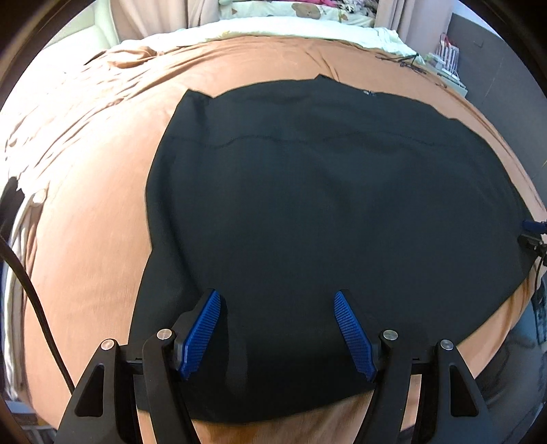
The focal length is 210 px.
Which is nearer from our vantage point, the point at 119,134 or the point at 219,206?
the point at 219,206

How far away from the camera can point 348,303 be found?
93 millimetres

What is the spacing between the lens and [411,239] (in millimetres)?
136

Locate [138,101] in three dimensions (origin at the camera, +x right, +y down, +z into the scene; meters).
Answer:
(-0.271, -0.264, 0.284)

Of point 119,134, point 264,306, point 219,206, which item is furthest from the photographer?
point 119,134

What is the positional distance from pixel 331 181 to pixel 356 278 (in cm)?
7.5

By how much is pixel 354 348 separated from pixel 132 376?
0.093 m

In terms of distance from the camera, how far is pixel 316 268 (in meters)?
0.123

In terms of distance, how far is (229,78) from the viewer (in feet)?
0.982

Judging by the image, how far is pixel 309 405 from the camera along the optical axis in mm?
91

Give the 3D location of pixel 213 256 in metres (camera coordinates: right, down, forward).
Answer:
(-0.038, 0.014, 0.127)

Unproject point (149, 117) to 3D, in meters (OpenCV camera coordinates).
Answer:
(-0.193, -0.181, 0.243)

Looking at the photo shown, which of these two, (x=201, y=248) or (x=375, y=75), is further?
(x=375, y=75)

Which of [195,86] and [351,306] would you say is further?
[195,86]

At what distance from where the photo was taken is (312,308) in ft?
0.364

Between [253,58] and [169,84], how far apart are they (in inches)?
8.16

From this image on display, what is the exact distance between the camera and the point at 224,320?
0.108 metres

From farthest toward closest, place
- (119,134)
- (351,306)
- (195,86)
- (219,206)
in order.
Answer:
(195,86)
(119,134)
(219,206)
(351,306)

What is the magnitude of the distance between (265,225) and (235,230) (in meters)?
0.020

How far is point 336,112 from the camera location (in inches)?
7.64

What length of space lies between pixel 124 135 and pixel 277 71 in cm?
29.5

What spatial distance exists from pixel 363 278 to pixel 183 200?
0.135m

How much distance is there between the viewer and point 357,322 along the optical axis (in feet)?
0.255
